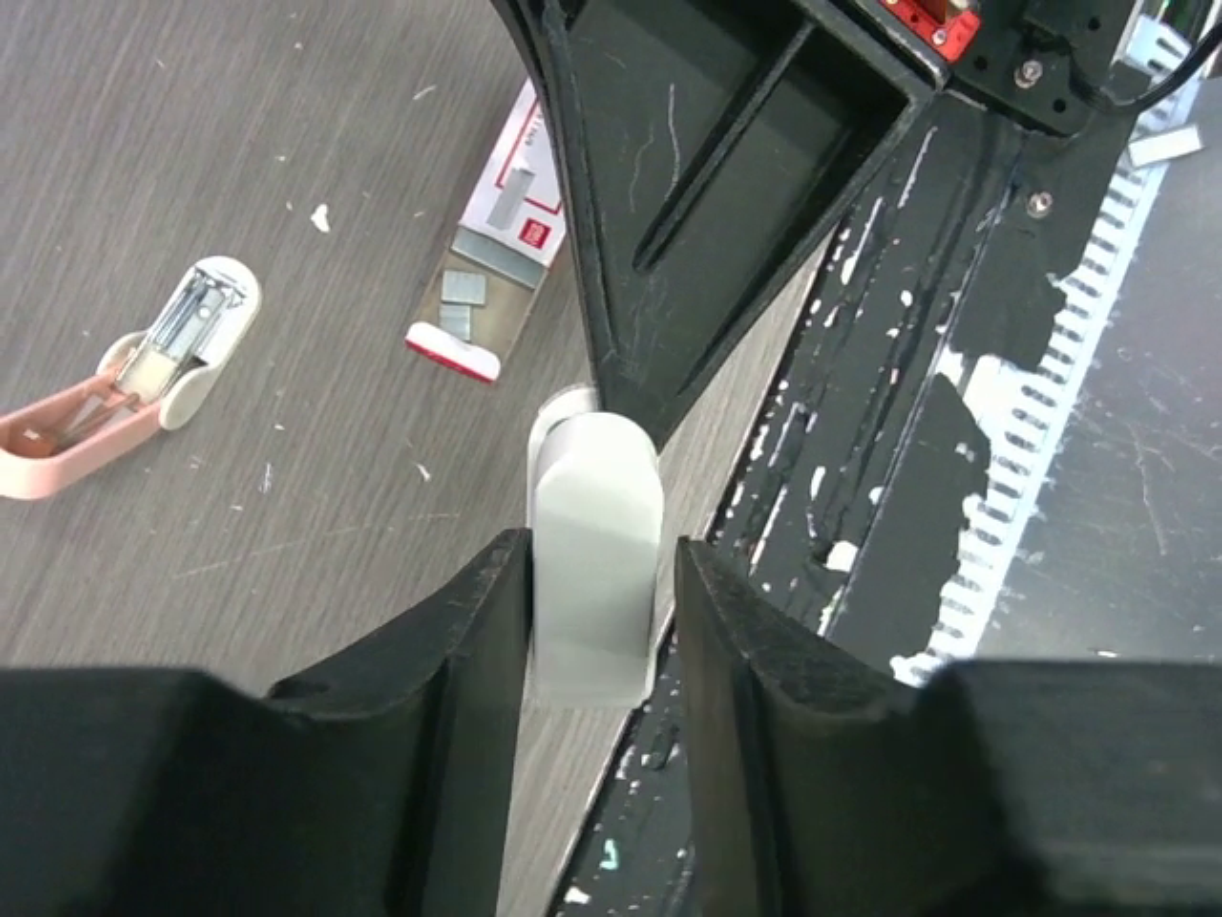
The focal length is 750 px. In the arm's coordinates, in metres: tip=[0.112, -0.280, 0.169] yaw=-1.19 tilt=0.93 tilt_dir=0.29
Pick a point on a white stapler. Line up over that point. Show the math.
White stapler: pixel (596, 507)
Where the gripper would land: (600, 546)
Offset right in the picture ≈ -0.003 m
Offset up in the picture ≈ 0.009 m
Picture right, in the arm's axes = (cos(yaw), sin(yaw)) = (cos(-1.19), sin(-1.19)) = (0.372, -0.928)
Picture up, in the arm's axes = (-sin(yaw), cos(yaw)) = (0.928, 0.372)
Move = offset right × picture right + offset up × picture up = -0.003 × (0.372, -0.928) + 0.009 × (0.928, 0.372) = (0.007, 0.006) m
Target = tip + move = (0.112, -0.280) + (0.007, 0.006) = (0.119, -0.274) m
Distance to move = √(0.007² + 0.006²) = 0.009 m
Lined up before the move (within 0.02 m)? 0.009 < 0.02, so yes
